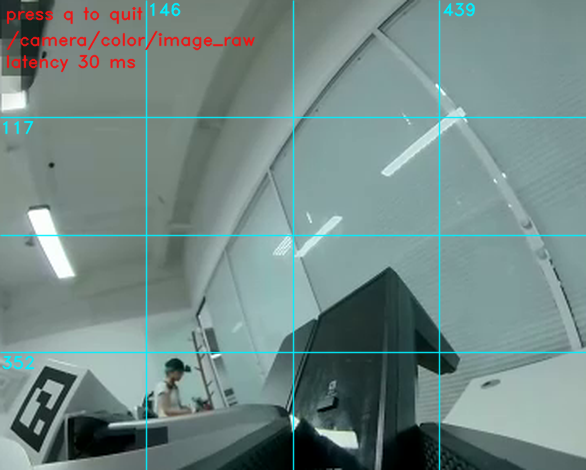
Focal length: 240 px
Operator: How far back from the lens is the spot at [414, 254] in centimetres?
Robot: About 90cm.
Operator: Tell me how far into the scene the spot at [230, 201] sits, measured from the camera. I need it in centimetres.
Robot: 242cm from the camera.
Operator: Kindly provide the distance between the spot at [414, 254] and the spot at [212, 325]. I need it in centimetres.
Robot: Looks like 287cm.
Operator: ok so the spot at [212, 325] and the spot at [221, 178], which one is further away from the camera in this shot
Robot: The spot at [212, 325] lies farther out.
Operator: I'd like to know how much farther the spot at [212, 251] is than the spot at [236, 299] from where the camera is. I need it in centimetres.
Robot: Close to 52cm.
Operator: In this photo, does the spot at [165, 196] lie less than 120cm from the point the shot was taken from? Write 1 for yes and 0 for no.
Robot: 0
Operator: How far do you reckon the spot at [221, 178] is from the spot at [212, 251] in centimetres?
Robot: roughly 81cm
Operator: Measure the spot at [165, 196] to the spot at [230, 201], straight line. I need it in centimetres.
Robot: That's roughly 121cm.
